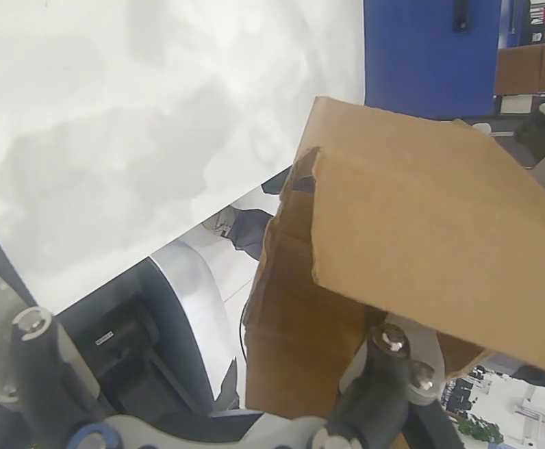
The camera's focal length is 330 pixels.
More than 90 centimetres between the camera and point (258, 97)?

no

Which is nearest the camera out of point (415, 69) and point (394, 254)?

point (394, 254)

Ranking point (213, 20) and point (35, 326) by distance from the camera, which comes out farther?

point (213, 20)

